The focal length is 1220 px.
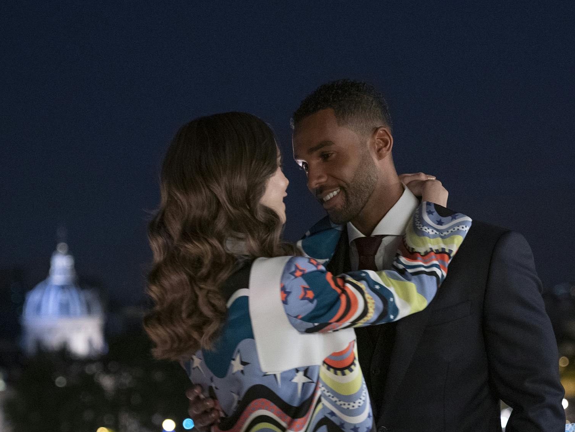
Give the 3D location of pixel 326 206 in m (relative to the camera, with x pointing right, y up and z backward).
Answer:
(0.12, 0.03, -3.70)

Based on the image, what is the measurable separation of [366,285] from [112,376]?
64194 mm

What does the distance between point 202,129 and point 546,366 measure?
116cm

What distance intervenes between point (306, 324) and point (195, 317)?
257 millimetres

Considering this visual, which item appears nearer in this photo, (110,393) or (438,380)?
(438,380)

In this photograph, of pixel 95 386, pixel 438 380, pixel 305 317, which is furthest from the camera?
pixel 95 386

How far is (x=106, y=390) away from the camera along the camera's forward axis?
64393 millimetres

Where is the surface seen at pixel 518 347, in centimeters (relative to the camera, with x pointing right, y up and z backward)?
(64, -37, -336)

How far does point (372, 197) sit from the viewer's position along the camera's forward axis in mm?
3676

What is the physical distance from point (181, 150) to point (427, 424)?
1027mm

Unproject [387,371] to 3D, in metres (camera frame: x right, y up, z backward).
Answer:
(0.28, -0.43, -3.37)

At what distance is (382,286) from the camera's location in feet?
9.87

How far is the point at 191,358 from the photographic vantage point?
301 cm

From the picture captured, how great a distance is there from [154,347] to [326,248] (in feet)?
2.62

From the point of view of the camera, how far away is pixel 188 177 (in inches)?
116

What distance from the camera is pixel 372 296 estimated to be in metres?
2.96

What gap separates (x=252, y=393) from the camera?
287 centimetres

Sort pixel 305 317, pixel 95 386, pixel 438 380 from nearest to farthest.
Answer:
pixel 305 317, pixel 438 380, pixel 95 386

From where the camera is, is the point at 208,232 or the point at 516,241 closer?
the point at 208,232

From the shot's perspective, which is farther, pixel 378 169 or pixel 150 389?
pixel 150 389

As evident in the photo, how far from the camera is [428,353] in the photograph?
3358 mm

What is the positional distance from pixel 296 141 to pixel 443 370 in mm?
872

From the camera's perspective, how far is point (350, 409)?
2.86 meters
